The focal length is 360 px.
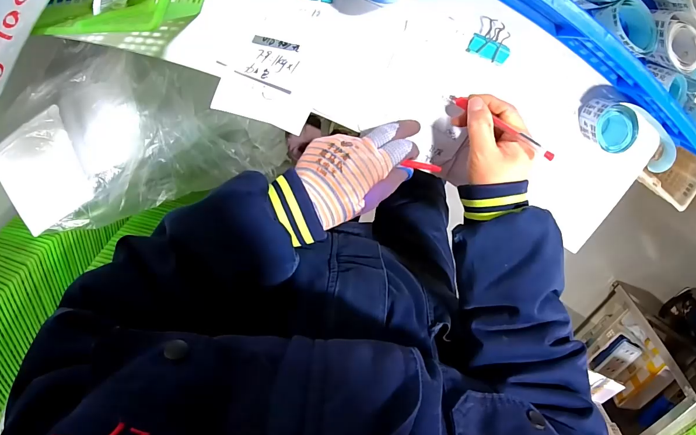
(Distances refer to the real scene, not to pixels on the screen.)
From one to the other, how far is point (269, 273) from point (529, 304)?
0.748 feet

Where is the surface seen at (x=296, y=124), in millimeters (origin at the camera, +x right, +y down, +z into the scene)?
(-58, -101, 375)

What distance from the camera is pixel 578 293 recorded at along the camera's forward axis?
136.2 cm

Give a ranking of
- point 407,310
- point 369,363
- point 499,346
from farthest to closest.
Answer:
point 407,310 → point 499,346 → point 369,363

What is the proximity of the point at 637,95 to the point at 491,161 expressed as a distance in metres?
0.223

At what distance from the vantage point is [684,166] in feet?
2.028

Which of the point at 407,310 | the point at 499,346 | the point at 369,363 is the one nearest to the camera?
the point at 369,363

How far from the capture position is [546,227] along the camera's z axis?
290 mm

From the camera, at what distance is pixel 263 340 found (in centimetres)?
18.6

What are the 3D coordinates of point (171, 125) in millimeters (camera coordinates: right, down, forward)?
(-452, -249, 815)

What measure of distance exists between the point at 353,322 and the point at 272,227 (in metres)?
0.116

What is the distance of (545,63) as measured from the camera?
0.323 metres

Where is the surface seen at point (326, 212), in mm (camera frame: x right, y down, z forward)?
(-19, -4, 318)

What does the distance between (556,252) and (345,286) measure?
20.6 centimetres

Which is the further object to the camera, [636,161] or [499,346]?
[636,161]

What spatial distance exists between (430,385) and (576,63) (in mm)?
368

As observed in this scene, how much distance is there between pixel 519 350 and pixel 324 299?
0.619 ft

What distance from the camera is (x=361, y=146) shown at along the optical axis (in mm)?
318

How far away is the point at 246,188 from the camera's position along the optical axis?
0.279 meters

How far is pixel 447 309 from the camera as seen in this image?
0.370 metres

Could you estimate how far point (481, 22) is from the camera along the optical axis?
0.313m

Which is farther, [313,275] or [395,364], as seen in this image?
[313,275]
